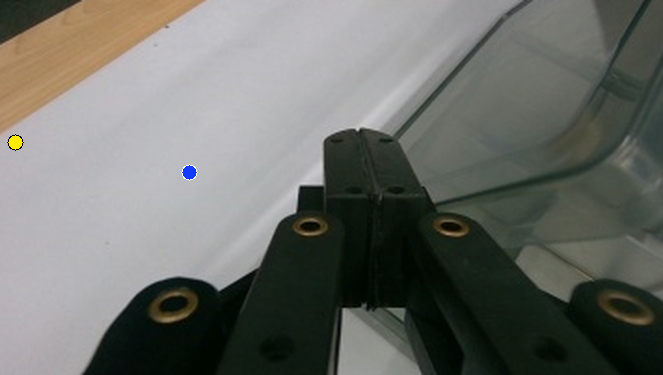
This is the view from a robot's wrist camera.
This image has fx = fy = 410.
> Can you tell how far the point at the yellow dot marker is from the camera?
0.237 m
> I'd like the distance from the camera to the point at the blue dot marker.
0.235 m
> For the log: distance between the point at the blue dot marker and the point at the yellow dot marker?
0.107 m
